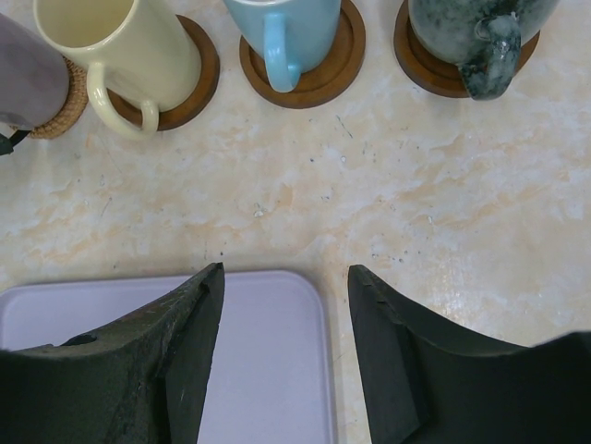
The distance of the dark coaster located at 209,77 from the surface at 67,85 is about 13.8 cm.
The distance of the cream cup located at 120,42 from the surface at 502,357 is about 27.2 cm.
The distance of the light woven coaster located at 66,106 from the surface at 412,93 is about 31.8 cm.
